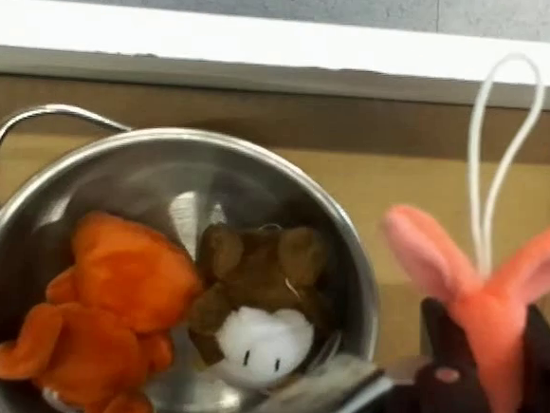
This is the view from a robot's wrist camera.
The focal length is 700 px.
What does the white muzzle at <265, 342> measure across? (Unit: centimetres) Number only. 3.0
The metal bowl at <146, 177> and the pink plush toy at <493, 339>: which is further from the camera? metal bowl
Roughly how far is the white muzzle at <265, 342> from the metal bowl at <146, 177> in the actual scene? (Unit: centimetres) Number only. 6.9
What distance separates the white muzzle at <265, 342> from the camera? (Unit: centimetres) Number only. 23.1
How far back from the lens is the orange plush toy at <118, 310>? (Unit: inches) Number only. 8.8
